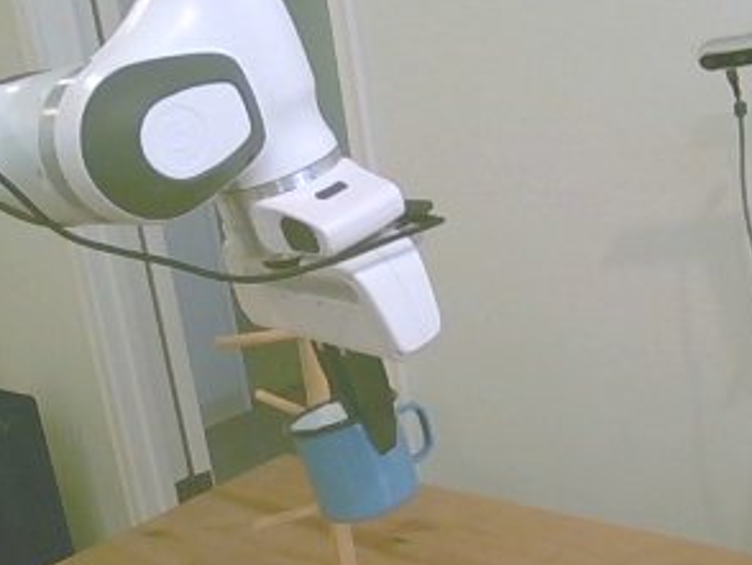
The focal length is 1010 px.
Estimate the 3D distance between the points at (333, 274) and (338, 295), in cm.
1.4
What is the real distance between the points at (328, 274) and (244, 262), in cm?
11.0
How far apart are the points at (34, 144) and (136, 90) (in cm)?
8.1
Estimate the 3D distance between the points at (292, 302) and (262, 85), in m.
0.163
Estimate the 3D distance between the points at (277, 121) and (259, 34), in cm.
5.1
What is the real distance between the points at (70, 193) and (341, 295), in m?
0.174
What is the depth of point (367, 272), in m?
0.608
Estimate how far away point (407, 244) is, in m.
0.625
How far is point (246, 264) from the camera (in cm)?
73.6
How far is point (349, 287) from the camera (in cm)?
64.2
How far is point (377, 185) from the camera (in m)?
0.627
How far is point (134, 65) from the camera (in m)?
0.546
